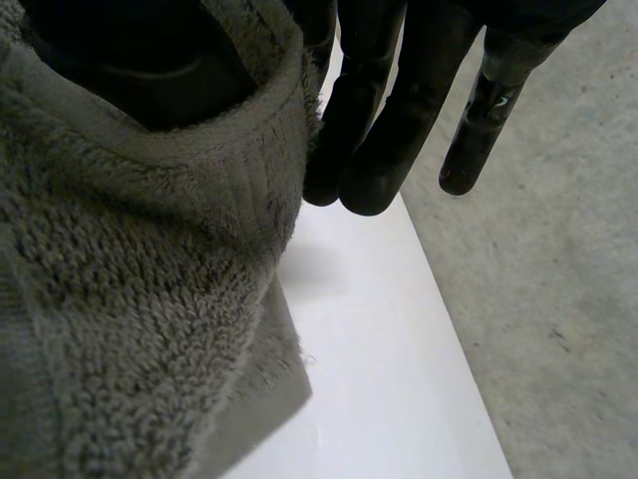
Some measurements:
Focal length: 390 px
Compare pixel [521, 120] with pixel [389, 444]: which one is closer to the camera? pixel [389, 444]
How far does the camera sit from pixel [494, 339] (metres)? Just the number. 0.48
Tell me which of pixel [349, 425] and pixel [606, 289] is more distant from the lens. pixel [606, 289]
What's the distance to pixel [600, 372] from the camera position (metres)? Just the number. 0.43
